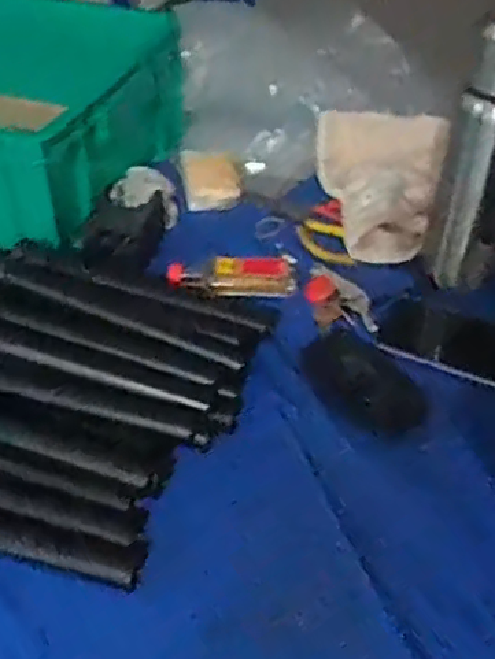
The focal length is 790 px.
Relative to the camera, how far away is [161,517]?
22.34 inches

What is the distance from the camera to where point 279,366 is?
68.3 cm

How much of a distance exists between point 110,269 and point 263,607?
393 mm

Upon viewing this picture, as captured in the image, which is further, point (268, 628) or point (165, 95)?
point (165, 95)

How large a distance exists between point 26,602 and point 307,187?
57.7cm

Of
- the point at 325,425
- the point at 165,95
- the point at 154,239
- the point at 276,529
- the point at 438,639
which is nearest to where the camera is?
the point at 438,639

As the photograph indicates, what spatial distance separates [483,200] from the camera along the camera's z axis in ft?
2.35

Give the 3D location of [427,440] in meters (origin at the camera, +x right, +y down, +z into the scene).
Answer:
(0.140, 0.087, 0.619)

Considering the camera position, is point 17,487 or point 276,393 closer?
point 17,487

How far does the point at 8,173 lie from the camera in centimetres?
73.0

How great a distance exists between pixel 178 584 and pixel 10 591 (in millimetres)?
115

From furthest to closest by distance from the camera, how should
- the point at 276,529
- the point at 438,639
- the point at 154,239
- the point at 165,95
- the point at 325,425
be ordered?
the point at 165,95
the point at 154,239
the point at 325,425
the point at 276,529
the point at 438,639

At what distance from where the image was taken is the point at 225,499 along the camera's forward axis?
0.58 meters

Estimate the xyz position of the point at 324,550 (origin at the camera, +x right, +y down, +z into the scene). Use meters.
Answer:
(0.053, 0.154, 0.548)

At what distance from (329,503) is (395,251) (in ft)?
1.00

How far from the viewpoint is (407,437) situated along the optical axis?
62.5 centimetres

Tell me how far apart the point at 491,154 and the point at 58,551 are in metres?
0.47

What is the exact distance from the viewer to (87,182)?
0.80 meters

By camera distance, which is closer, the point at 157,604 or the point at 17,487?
the point at 157,604

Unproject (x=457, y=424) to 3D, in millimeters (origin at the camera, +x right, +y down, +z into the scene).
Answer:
(167, 76, 636)

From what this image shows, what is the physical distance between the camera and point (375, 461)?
61.0 centimetres

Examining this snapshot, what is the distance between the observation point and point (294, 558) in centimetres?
54.6

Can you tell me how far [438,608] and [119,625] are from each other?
210 millimetres
